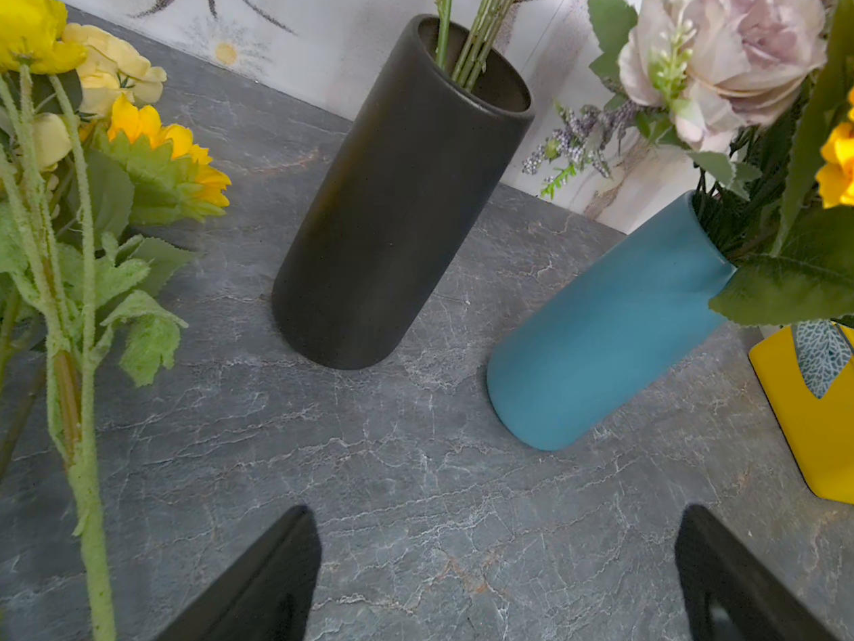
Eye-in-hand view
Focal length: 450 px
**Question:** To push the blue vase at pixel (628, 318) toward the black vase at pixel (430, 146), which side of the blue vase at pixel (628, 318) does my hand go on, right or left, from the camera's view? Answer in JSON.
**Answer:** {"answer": "right"}

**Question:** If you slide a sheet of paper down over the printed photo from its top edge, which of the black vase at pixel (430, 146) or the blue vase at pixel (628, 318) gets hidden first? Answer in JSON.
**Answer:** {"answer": "the black vase"}

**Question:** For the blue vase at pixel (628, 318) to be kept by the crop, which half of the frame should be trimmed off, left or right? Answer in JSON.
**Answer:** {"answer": "left"}

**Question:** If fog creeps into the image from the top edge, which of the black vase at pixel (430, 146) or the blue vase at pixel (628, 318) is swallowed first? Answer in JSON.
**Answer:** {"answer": "the black vase"}

